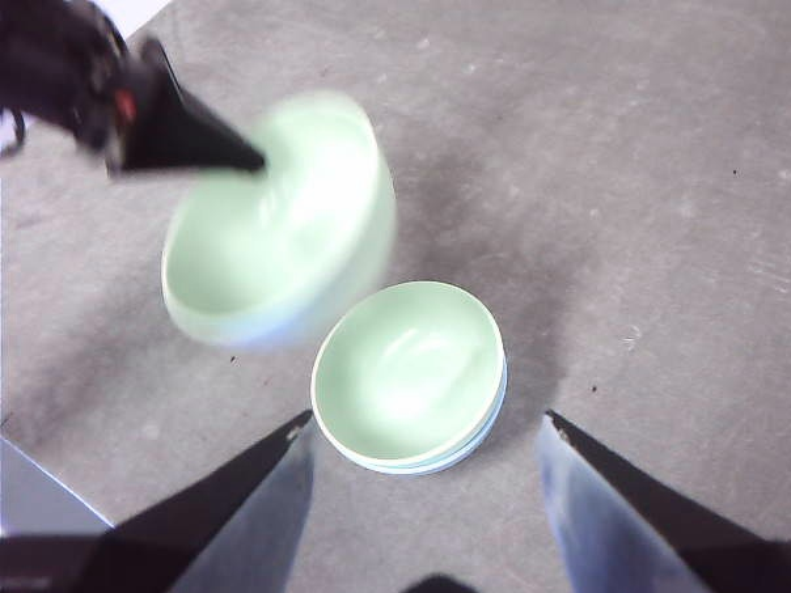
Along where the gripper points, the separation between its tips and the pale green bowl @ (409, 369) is 11.2 in.
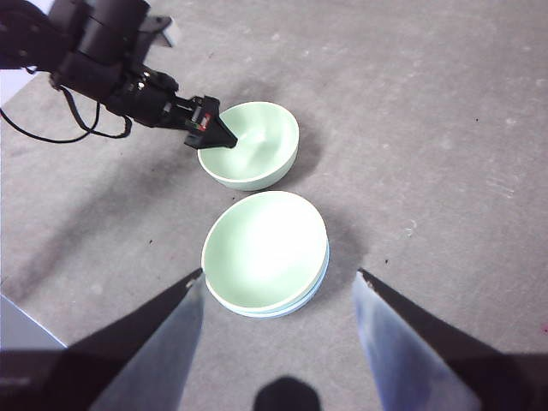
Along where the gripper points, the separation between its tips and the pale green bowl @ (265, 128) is 16.7 in.
